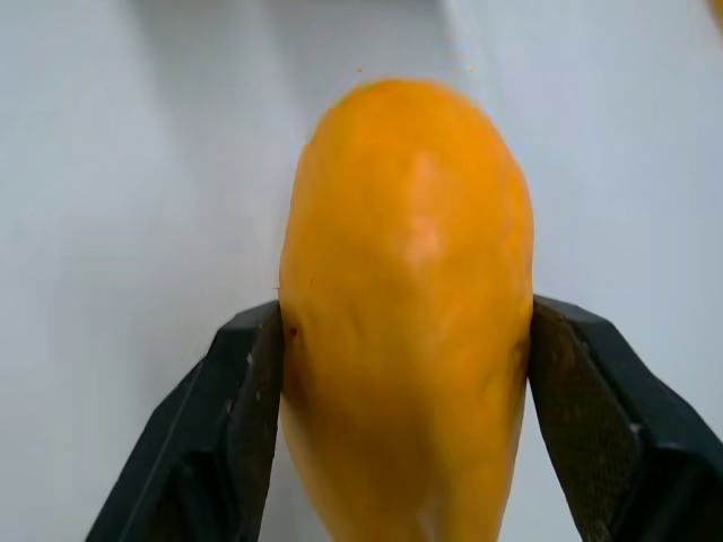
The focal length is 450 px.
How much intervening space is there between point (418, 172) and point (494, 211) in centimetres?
1.7

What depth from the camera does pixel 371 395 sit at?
7.1cm

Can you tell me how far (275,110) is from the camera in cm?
15.8

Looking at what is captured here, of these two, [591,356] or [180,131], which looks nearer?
[591,356]

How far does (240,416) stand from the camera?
0.06 meters

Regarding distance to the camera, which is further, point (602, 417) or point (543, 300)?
point (543, 300)

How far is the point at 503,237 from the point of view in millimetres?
78

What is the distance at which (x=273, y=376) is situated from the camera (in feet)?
0.27

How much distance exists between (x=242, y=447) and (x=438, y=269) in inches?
1.54

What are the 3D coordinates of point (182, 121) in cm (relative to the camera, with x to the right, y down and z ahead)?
(-5.5, -4.8, 14.2)

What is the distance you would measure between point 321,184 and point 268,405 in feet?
0.13

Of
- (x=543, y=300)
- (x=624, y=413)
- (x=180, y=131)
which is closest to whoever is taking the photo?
(x=624, y=413)

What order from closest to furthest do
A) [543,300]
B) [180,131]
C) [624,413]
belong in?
[624,413] < [543,300] < [180,131]

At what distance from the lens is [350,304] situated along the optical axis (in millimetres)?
71

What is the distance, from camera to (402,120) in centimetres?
7.4

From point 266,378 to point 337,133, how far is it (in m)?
0.04

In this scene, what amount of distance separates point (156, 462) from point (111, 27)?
0.13 metres

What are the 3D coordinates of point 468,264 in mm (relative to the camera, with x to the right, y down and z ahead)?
(18, -1, 71)

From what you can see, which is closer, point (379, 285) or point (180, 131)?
point (379, 285)

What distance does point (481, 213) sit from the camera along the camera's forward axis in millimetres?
74

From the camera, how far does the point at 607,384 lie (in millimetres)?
64

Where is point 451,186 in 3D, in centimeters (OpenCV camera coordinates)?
(1.5, -1.3, 7.1)
